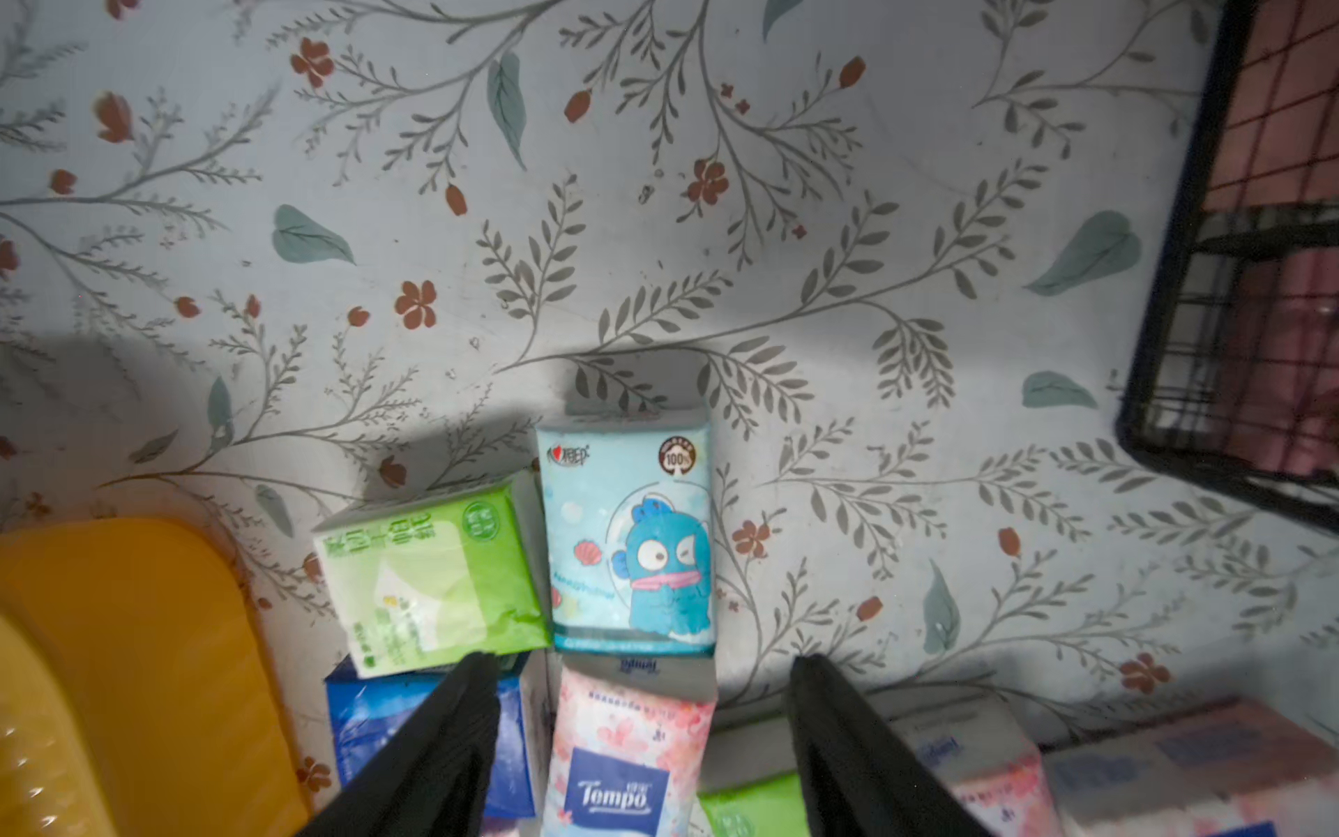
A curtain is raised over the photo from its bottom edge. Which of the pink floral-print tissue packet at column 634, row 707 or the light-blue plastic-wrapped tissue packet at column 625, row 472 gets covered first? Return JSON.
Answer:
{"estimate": "the pink floral-print tissue packet"}
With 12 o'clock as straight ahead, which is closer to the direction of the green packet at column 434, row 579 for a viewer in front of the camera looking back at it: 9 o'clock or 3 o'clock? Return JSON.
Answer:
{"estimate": "3 o'clock"}
